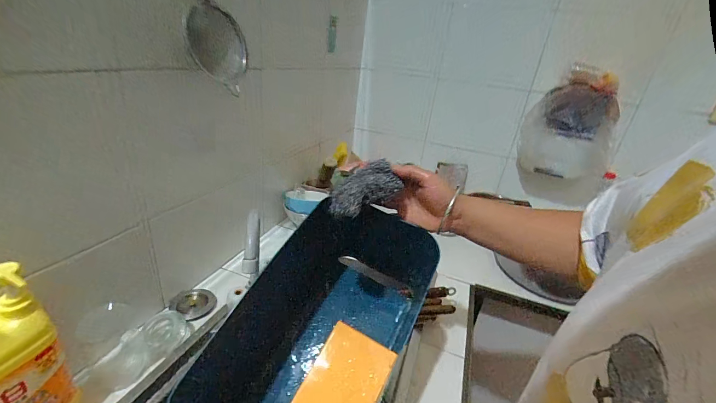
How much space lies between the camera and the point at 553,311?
765mm

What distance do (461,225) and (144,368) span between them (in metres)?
0.56

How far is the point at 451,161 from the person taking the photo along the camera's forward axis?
1.24 meters

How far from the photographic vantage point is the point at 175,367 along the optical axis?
0.54 meters

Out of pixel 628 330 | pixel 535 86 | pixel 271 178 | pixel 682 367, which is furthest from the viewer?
pixel 535 86

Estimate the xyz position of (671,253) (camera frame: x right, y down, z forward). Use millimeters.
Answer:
(204, 34, 207)

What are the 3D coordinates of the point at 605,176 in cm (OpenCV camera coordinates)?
(81.4, -8.4, 104.8)

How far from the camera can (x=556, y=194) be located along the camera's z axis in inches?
43.18

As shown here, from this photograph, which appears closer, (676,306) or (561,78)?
(676,306)

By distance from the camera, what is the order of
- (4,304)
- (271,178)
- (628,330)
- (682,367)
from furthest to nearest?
(271,178), (4,304), (628,330), (682,367)

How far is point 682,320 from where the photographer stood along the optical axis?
0.18 metres

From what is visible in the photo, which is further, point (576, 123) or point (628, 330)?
point (576, 123)

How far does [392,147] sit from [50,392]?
141.2 cm

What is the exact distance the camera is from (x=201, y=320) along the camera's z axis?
63.2 centimetres

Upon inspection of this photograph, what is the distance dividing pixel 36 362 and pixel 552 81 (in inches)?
55.85

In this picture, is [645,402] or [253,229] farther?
[253,229]

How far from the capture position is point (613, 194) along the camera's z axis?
0.36m

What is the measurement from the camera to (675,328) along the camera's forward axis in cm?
18.1

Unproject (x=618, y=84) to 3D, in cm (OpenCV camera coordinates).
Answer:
(78.5, -35.2, 95.8)

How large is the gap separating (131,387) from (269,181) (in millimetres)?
547

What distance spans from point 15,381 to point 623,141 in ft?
4.77

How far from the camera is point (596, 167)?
1.04 meters

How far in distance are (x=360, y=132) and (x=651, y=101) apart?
0.97 m
